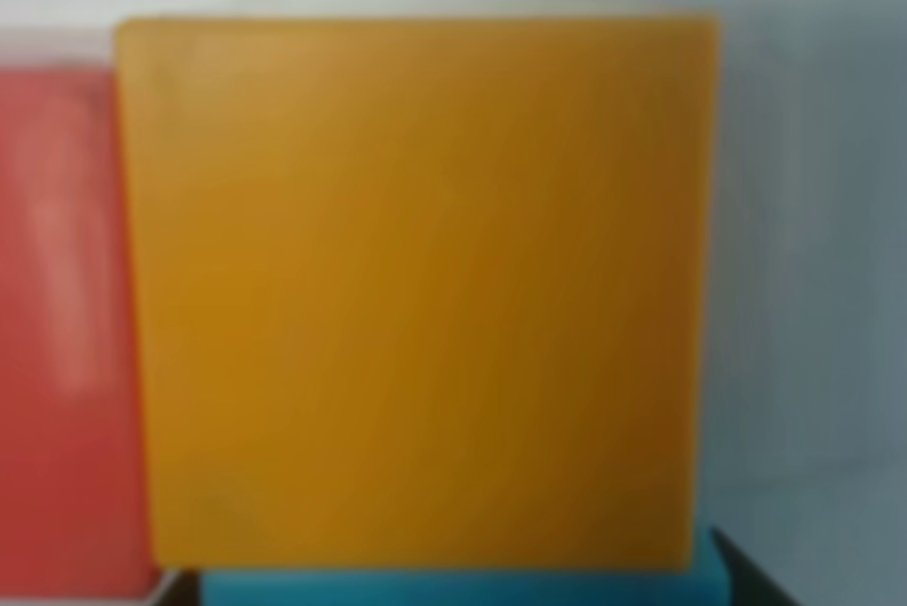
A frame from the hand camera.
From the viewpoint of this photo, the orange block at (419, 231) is 3.1 in away.
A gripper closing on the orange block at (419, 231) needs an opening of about 1.5 in.
